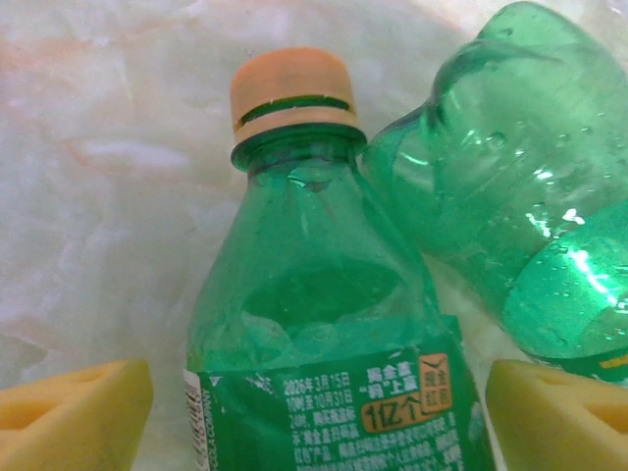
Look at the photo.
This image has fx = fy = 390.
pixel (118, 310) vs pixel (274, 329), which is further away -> pixel (118, 310)
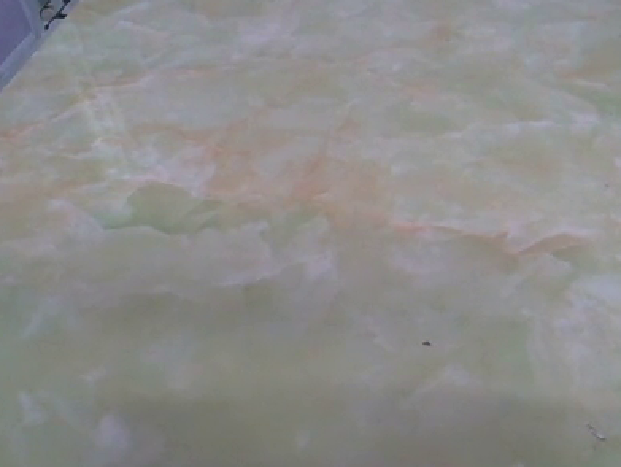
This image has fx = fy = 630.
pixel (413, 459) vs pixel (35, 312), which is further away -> pixel (35, 312)
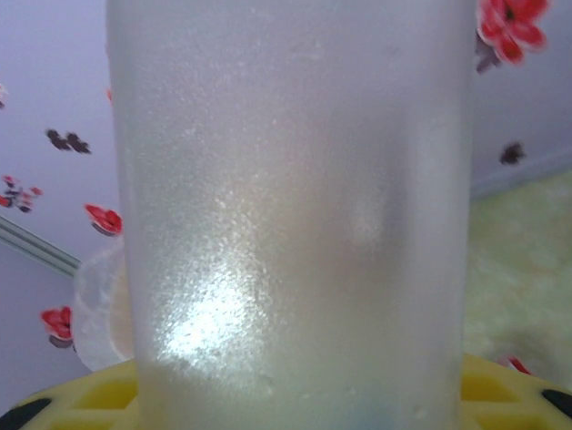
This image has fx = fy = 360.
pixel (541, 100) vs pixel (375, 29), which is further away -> pixel (541, 100)
